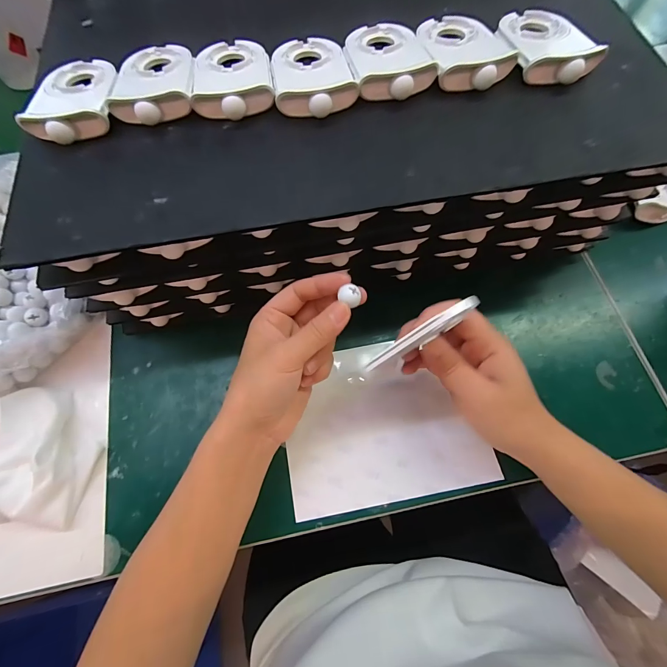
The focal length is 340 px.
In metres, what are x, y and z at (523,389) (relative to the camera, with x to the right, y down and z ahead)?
(0.129, 0.038, 0.233)

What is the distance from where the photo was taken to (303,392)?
0.264 metres

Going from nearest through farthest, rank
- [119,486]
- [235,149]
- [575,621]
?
1. [235,149]
2. [119,486]
3. [575,621]

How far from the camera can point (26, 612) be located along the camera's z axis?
71.3 cm

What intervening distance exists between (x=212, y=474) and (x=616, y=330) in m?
0.380

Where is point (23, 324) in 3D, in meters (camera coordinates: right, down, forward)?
(-0.275, -0.008, 0.302)

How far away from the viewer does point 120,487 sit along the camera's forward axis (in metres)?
0.286

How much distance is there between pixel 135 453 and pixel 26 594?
0.156 metres

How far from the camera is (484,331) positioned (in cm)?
24.1

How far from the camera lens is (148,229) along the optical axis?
0.217 m

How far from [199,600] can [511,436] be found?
23.7 centimetres

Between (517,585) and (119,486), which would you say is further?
(517,585)

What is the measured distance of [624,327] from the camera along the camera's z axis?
1.084 ft

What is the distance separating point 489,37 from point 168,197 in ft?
0.889

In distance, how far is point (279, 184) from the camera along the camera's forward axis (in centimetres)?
22.9

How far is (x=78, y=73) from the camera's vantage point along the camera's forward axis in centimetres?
26.5

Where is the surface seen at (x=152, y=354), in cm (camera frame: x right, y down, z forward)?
(-17.7, 2.0, 33.3)

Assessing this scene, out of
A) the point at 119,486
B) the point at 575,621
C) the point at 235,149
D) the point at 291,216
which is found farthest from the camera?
the point at 575,621

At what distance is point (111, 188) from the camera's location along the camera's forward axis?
0.760 ft

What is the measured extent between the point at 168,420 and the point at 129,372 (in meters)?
0.062

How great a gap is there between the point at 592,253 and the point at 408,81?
0.270 metres

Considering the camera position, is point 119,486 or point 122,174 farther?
point 119,486

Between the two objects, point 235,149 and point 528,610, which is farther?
point 528,610
